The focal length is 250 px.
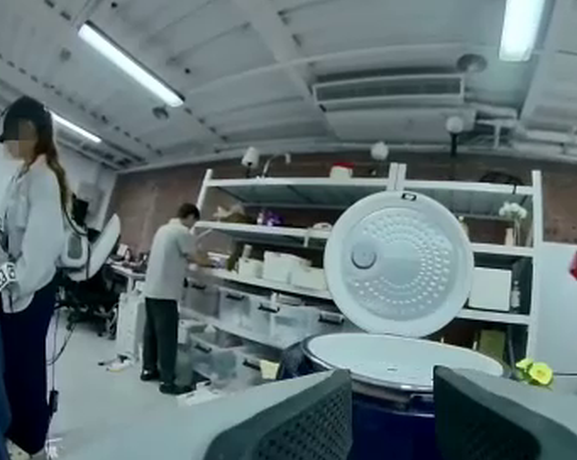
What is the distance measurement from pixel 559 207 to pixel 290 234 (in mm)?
2335

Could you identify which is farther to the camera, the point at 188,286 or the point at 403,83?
the point at 188,286

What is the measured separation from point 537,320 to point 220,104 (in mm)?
3713

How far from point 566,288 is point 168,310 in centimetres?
285.7

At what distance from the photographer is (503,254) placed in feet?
3.764

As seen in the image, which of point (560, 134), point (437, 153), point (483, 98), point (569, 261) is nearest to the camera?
point (569, 261)

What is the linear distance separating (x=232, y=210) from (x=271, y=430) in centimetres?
262.9

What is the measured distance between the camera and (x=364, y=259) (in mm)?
424

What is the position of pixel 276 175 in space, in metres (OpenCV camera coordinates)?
(-0.152, -0.644, 3.124)

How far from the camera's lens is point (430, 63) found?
1.621 meters

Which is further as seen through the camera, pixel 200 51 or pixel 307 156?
pixel 307 156

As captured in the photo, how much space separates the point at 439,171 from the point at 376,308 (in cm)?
220.2

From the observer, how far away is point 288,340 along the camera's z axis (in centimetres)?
172.9

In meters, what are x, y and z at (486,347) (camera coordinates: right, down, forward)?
(1.222, 0.789, 1.216)

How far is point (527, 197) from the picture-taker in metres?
1.144

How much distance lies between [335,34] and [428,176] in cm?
147.2

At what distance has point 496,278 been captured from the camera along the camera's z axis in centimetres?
113.7

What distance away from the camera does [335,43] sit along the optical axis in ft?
5.932

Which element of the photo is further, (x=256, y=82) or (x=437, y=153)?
(x=256, y=82)

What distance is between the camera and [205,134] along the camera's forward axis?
156.24 inches

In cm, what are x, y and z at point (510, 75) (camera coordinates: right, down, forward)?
(157.4, -128.8, 131.8)

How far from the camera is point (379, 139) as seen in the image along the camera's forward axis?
2.358 metres

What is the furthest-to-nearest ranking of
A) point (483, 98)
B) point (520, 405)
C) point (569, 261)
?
point (483, 98), point (569, 261), point (520, 405)
